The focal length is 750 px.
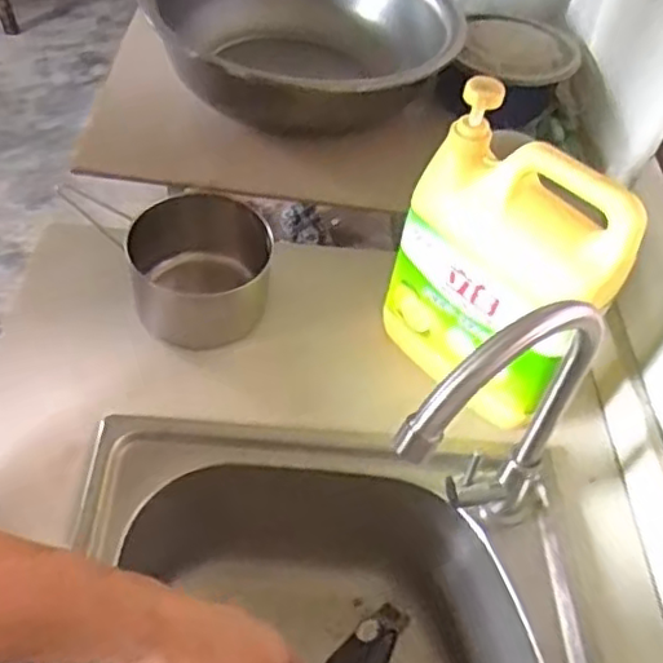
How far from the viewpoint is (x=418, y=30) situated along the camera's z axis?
0.963m

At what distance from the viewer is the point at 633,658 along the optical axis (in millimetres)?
643

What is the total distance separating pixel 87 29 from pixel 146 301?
2.268 metres

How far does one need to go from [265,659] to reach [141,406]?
0.331 metres

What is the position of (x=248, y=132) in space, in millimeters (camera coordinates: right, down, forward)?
(-103, -246, 908)

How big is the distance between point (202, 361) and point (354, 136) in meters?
0.374

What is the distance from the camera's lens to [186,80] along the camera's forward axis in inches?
34.51

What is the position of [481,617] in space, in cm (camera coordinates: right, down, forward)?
(12.8, 24.6, 69.0)

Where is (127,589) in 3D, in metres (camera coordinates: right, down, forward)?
(-0.102, 0.128, 0.379)

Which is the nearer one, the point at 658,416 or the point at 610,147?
the point at 658,416

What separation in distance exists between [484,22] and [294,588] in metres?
0.737

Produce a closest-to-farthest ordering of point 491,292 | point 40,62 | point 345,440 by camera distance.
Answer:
point 491,292, point 345,440, point 40,62

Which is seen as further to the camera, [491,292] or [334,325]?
[334,325]

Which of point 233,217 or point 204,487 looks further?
point 233,217

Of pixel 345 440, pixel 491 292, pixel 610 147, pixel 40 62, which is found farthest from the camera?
pixel 40 62

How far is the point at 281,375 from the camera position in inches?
29.00

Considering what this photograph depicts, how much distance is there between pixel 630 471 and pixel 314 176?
1.752 feet

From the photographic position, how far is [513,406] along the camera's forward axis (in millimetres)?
702

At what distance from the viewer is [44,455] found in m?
0.641

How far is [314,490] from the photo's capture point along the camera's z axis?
27.85 inches

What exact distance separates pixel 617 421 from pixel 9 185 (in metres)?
1.784

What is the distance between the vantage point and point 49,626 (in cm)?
35.4

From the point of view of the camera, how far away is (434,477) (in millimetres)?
697
